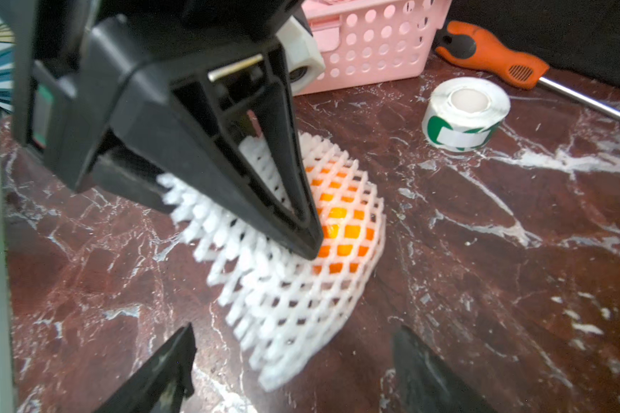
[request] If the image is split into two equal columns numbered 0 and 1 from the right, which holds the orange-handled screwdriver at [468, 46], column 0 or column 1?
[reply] Column 0.
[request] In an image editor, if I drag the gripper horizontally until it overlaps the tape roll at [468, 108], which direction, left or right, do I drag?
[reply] Right.
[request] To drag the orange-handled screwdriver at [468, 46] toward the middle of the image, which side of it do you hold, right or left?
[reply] Left.
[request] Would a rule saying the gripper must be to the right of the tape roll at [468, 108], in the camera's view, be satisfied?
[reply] No.
